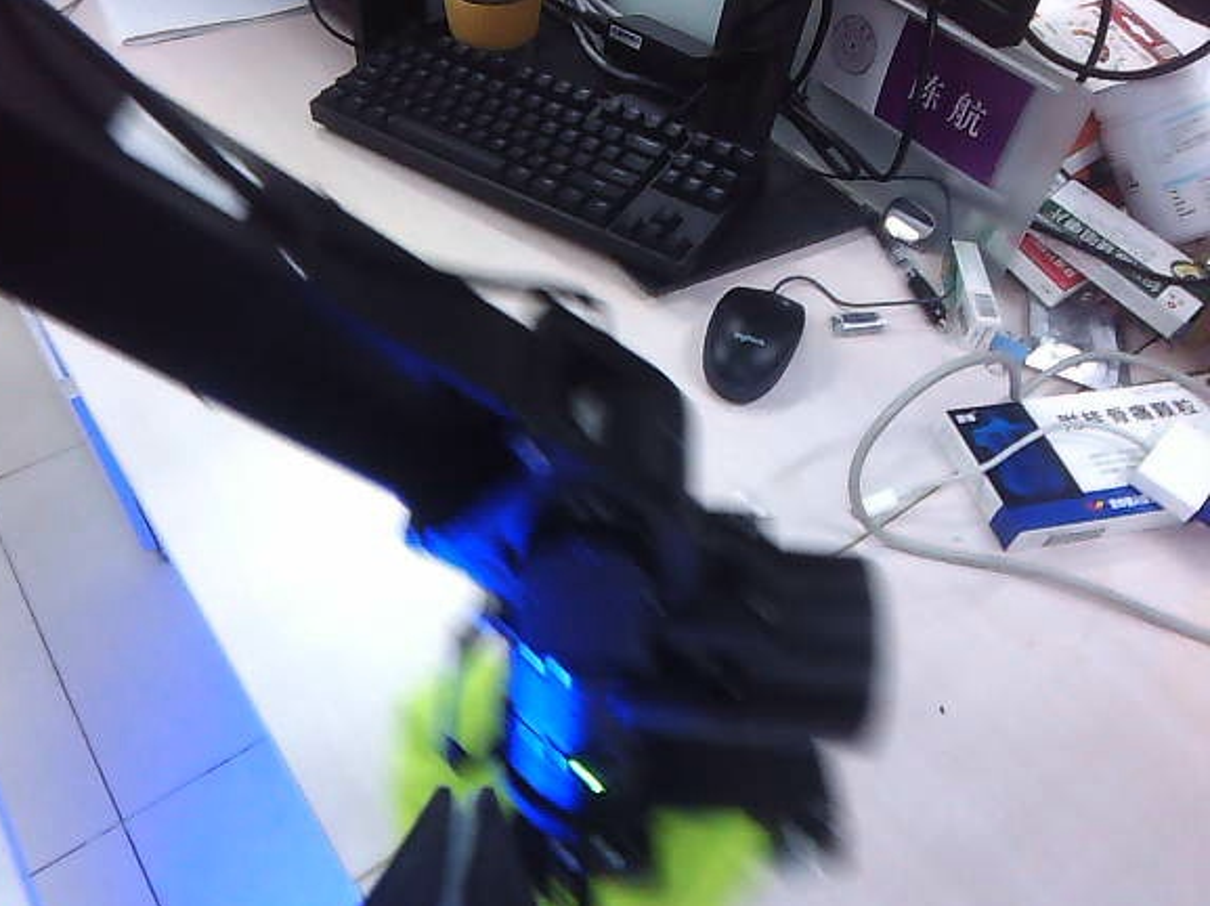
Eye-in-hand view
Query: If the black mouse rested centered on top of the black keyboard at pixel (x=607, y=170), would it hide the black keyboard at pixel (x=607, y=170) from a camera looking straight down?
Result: No
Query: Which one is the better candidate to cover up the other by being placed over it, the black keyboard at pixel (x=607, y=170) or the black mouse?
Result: The black keyboard
